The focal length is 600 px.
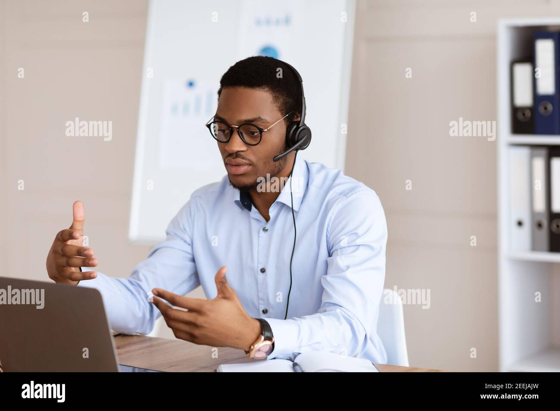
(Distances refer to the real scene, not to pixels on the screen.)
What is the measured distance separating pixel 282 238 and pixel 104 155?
6.22ft

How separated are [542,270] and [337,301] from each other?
1.40 metres

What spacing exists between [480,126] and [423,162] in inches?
10.8

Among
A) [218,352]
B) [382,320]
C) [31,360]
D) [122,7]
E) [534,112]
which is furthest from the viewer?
[122,7]

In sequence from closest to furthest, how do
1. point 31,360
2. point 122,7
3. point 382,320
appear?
point 31,360 → point 382,320 → point 122,7

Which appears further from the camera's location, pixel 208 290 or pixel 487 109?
pixel 487 109

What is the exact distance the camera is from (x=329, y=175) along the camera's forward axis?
1635 millimetres

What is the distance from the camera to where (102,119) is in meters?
3.17

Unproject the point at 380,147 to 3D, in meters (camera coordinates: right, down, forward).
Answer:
(0.44, -0.26, 2.66)

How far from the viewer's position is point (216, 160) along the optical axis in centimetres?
257

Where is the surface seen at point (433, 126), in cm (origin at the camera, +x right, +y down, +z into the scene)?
(65, -34, 257)

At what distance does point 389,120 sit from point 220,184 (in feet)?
3.81

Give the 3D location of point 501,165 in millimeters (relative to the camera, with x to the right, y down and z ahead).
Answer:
(776, -141, 2107)

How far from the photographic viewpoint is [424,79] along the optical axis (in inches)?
101

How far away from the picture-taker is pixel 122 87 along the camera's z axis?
313cm

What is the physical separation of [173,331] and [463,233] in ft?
5.90

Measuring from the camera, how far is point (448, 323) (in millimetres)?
2574

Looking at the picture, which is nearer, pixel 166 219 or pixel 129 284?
pixel 129 284

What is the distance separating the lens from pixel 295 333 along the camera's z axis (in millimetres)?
1118

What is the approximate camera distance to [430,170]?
2582mm

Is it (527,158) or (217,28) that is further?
(217,28)

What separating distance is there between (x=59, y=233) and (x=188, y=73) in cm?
150

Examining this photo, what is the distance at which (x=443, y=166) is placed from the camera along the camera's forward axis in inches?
101
